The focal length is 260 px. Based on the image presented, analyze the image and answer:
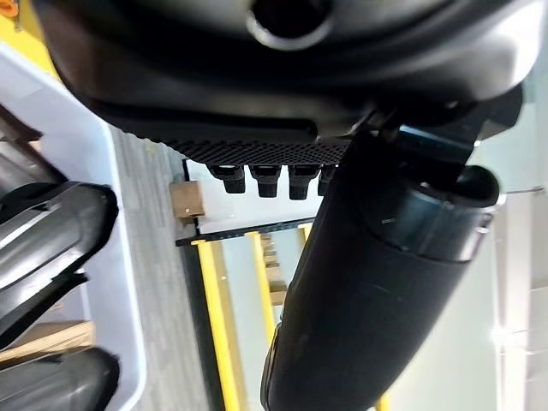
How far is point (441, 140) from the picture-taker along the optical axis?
0.051m

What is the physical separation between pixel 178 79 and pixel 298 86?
22 mm

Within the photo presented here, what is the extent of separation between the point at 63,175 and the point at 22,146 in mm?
69

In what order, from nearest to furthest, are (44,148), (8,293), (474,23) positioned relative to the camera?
(474,23) → (8,293) → (44,148)

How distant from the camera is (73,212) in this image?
1.285 ft

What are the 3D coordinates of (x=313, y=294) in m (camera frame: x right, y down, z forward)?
(0.006, 0.020, 0.067)

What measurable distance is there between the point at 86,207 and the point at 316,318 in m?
0.484

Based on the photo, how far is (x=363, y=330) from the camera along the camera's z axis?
0.209 ft

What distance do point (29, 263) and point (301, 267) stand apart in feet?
1.404

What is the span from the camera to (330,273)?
6.3 centimetres

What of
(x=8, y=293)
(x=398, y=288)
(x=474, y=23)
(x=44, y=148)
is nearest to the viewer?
(x=474, y=23)

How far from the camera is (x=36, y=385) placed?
287mm

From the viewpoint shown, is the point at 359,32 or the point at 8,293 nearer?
the point at 359,32

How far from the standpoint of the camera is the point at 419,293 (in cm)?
5.8

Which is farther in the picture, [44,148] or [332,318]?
[44,148]

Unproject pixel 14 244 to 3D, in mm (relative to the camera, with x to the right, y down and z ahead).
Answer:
(-337, 33, 311)

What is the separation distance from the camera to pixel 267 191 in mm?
178

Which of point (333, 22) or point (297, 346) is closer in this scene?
point (333, 22)

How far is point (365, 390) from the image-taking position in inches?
2.85

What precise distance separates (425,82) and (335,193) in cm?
2.7

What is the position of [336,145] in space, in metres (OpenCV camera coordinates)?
(0.014, -0.021, 0.075)

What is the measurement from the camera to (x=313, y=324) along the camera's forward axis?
0.069 metres

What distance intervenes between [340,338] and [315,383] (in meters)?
0.020
